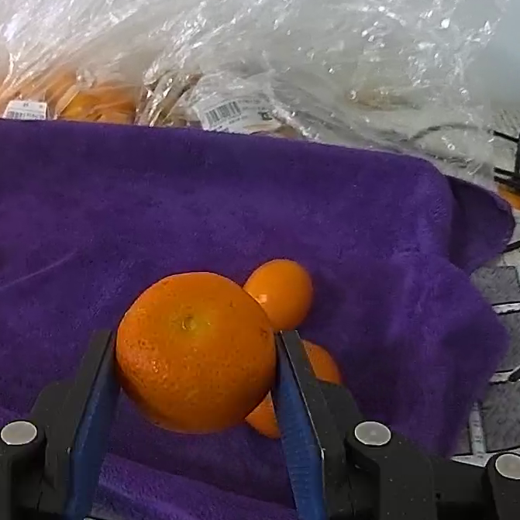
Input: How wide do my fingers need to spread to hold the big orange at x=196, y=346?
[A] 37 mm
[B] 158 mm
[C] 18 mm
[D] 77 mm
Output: [A]
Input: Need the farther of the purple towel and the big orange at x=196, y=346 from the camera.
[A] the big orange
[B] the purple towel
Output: [B]
